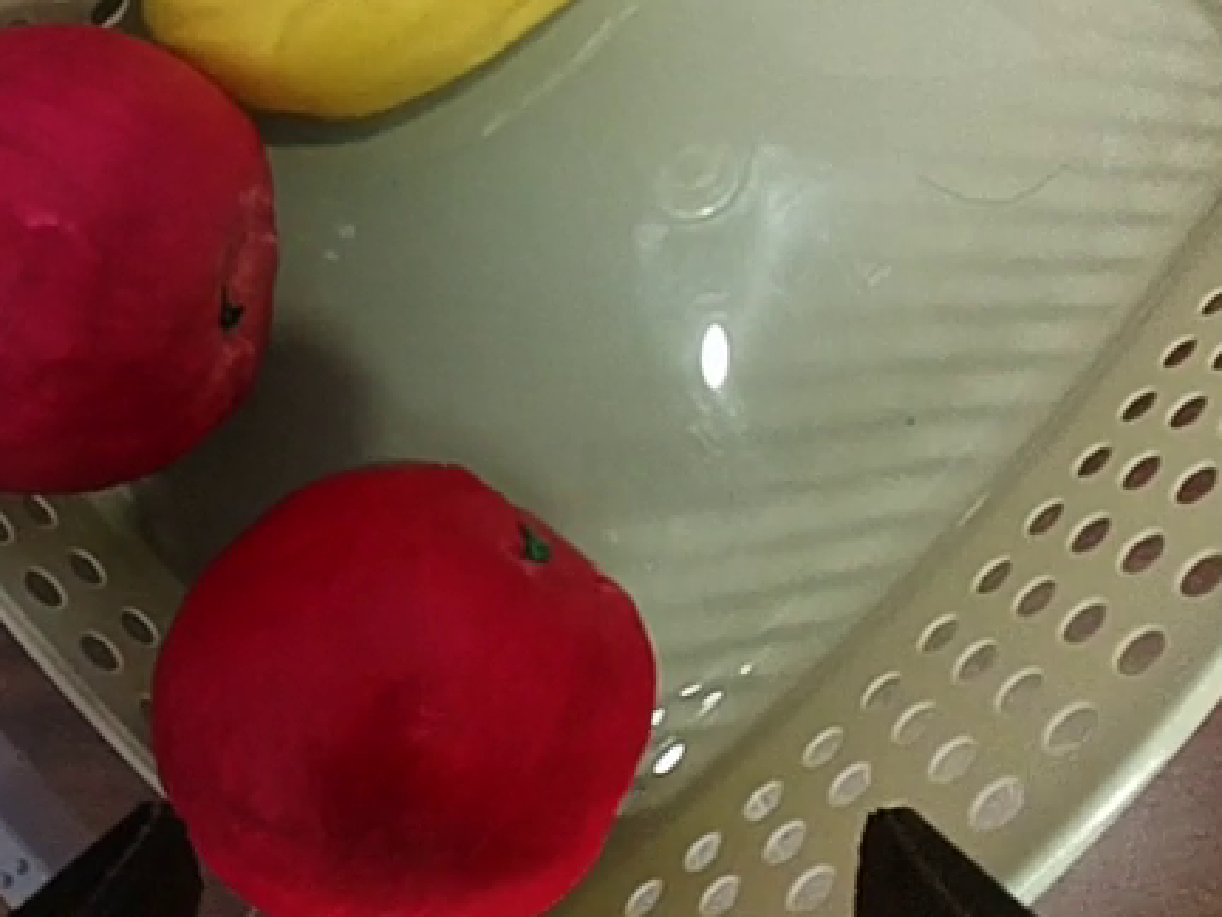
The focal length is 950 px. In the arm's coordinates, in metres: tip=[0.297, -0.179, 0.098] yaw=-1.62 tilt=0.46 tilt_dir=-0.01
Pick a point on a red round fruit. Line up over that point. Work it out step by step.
Red round fruit: pixel (403, 708)
Spot straight below the gripper: (529, 781)
Gap right in the picture ≈ -0.017 m
Gap up in the picture ≈ 0.011 m
Picture right, in the arm's axes = (cos(yaw), sin(yaw)) = (cos(-1.62), sin(-1.62)) = (-0.049, -0.999)
Picture up, in the arm's axes = (-sin(yaw), cos(yaw)) = (0.999, -0.049)
Move = gap right × picture right + gap up × picture up = -0.017 × (-0.049, -0.999) + 0.011 × (0.999, -0.049) = (0.012, 0.016) m
Target = tip + move = (0.297, -0.179) + (0.012, 0.016) = (0.309, -0.163) m
Length of the move = √(0.012² + 0.016²) = 0.02000 m
Lined up already (within 0.02 m)? 0.02000 ≥ 0.02, so no
